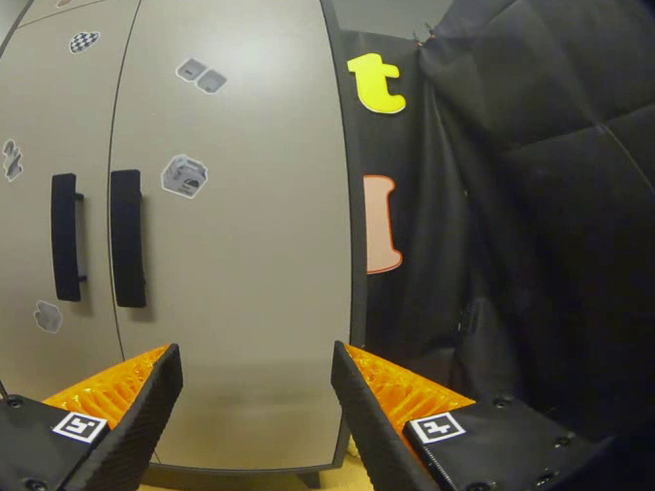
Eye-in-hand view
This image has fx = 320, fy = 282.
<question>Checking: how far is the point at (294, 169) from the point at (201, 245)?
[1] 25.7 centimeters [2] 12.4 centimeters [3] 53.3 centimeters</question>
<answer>[2]</answer>
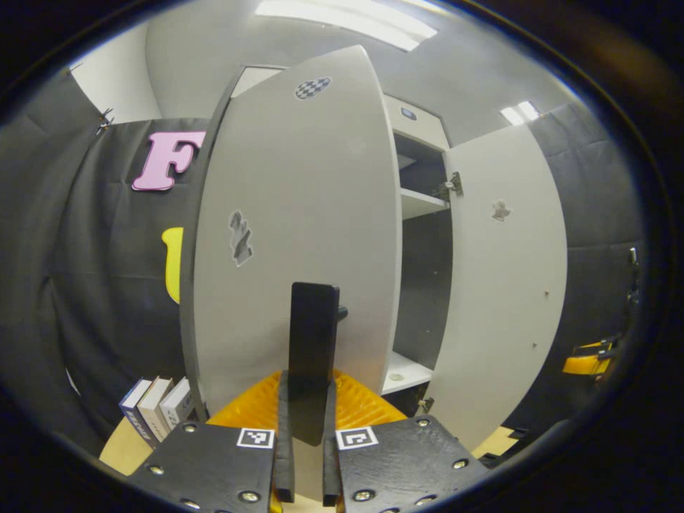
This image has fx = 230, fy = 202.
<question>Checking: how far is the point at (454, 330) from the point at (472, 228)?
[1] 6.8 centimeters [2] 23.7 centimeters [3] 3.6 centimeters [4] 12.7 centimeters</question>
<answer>[2]</answer>
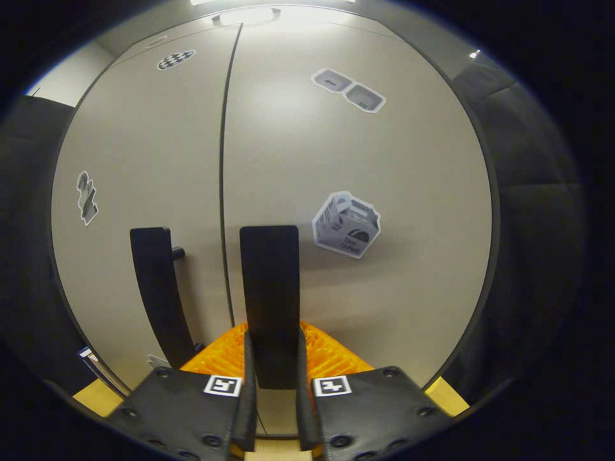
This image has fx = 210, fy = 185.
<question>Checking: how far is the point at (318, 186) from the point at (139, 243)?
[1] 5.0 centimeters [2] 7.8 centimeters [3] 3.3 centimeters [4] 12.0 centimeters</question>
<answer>[4]</answer>
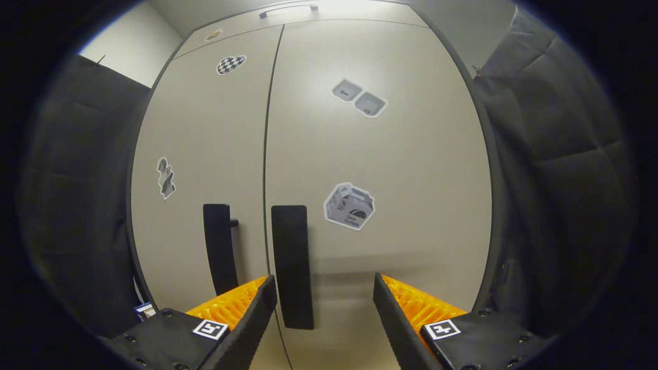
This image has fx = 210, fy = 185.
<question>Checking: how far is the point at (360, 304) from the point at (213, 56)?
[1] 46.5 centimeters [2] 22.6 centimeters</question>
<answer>[1]</answer>
